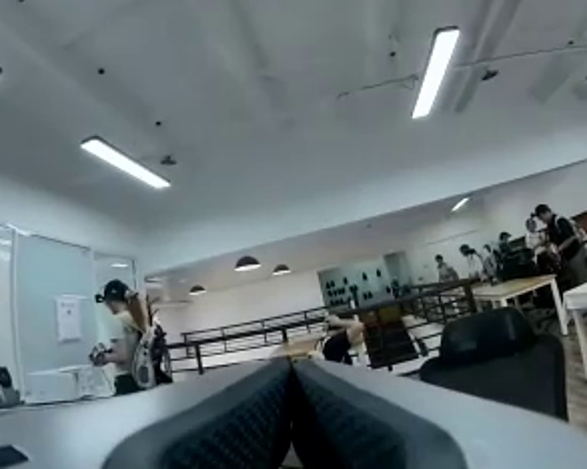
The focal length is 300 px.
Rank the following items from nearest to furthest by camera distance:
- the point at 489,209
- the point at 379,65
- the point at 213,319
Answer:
the point at 379,65, the point at 489,209, the point at 213,319

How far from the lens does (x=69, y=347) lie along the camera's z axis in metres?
2.98

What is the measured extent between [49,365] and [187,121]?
11.575ft

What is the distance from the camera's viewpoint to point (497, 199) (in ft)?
20.00

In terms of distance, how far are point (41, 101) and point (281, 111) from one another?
3165 mm

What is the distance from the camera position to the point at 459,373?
1.07m

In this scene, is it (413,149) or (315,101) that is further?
(413,149)

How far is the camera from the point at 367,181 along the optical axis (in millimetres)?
4438

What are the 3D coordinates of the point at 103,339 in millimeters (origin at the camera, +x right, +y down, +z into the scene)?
(-2576, 1478, 3614)

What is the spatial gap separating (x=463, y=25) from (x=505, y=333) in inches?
142.86

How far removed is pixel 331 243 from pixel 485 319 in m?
5.93

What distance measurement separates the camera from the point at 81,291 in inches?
134.61

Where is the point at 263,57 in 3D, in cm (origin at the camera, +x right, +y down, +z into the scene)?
(-35.1, -206.9, 313.8)

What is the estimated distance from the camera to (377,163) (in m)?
4.44

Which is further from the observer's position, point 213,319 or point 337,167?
point 213,319

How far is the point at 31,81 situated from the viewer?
239.5cm

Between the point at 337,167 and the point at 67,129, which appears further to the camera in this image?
the point at 337,167

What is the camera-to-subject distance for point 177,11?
2316 mm

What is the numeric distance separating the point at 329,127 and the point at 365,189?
1183mm

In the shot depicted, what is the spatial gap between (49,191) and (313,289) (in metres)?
5.54

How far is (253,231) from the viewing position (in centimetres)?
465.8

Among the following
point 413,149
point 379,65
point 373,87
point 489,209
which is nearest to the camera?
point 373,87

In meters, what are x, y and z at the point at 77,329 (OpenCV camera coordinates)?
(-2.653, 1.224, 3.178)
